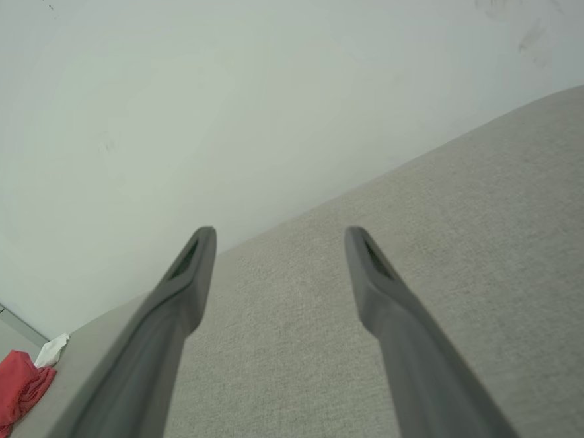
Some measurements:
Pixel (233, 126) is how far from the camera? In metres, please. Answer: 0.611 metres
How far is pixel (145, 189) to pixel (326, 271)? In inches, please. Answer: 20.1 inches
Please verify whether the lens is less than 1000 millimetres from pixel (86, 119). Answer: Yes
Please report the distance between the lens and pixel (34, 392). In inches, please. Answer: 18.1 inches
